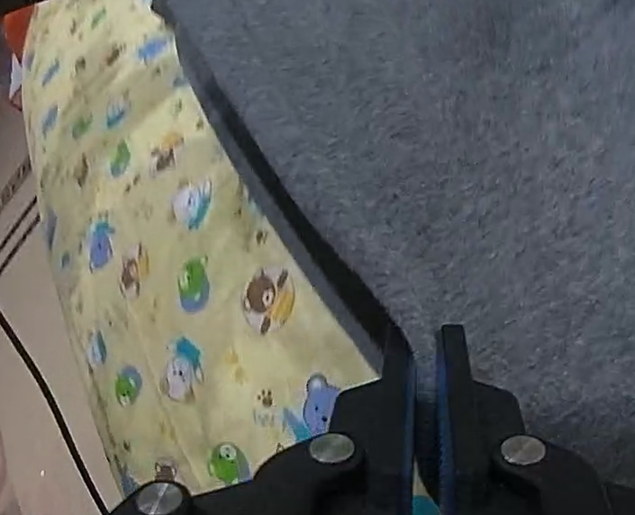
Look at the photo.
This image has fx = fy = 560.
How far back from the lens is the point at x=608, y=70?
6.1 inches
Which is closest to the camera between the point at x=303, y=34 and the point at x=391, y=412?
the point at x=391, y=412
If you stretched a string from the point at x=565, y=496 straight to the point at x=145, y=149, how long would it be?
12.8 inches
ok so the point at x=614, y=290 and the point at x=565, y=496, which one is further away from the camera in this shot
the point at x=614, y=290
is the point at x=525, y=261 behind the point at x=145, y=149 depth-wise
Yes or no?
no
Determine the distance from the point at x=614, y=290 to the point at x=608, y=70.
2.9 inches
